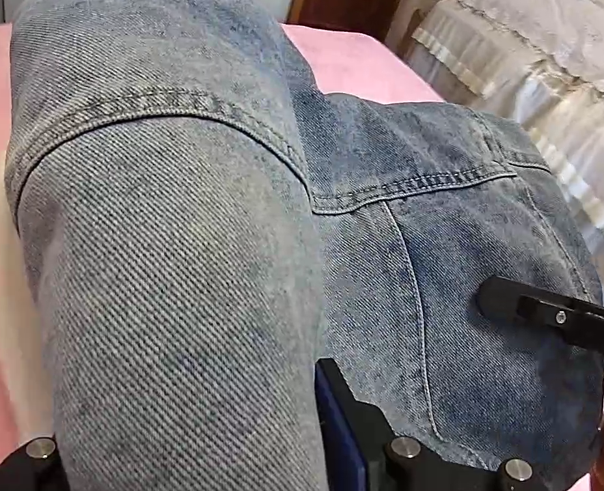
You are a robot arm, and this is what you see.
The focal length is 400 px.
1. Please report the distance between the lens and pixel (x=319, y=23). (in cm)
Depth: 256.2cm.
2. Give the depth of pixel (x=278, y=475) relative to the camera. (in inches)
2.5in or so.
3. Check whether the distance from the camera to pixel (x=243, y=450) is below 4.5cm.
Nope.
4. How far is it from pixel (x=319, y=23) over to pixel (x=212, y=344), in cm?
Approximately 296.8cm.
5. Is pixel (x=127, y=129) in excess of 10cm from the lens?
Nope.
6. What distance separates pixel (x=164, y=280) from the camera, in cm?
7.2cm, roughly.
